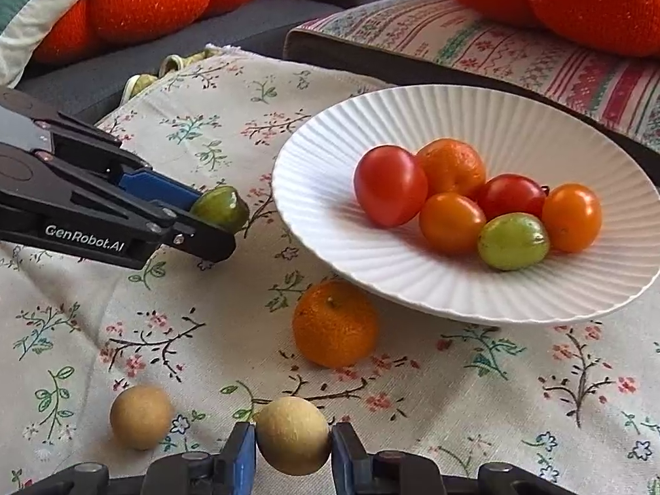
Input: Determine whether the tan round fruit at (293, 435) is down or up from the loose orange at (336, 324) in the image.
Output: down
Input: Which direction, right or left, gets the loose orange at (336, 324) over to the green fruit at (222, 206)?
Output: left
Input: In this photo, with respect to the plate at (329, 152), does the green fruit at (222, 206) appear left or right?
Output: left
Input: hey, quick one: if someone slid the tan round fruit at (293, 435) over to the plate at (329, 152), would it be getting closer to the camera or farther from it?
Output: farther
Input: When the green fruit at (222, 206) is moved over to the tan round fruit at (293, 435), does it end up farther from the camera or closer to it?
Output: closer
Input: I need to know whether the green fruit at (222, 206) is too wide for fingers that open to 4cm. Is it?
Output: no
